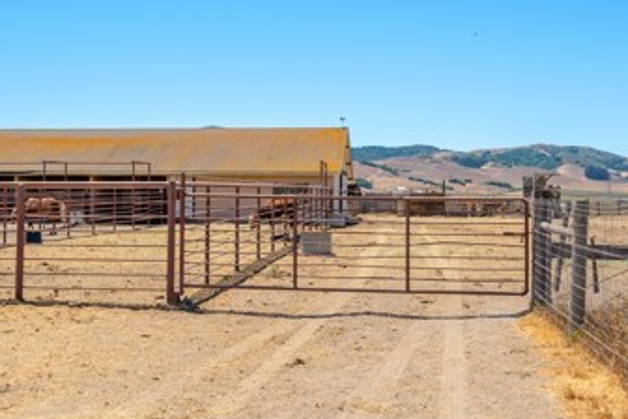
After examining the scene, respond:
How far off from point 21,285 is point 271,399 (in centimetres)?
734

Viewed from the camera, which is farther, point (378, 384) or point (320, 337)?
point (320, 337)

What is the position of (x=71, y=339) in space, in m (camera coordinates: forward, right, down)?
(11.16, -3.01, 1.61)

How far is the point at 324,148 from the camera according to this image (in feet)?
144

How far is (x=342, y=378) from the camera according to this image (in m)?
9.01

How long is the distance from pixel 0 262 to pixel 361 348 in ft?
38.8

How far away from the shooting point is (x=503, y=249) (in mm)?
24037

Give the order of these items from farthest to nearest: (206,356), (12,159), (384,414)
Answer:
(12,159)
(206,356)
(384,414)

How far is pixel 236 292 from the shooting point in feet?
50.9

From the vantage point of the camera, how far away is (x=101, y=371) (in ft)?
30.7

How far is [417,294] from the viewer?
1564cm

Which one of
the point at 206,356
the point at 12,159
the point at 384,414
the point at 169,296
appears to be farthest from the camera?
the point at 12,159

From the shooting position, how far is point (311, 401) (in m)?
8.07

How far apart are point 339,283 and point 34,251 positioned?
937 cm

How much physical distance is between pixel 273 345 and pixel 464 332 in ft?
8.62

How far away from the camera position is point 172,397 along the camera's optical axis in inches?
323

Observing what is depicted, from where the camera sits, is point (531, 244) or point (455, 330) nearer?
point (455, 330)

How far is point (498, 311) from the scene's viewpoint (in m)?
13.6

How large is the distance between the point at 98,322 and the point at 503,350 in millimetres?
5565

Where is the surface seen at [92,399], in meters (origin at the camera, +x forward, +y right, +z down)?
(8.13, -2.00, 1.71)

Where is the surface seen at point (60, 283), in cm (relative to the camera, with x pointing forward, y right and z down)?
(1638, -463, 135)

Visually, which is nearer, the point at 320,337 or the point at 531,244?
the point at 320,337

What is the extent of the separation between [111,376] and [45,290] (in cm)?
699
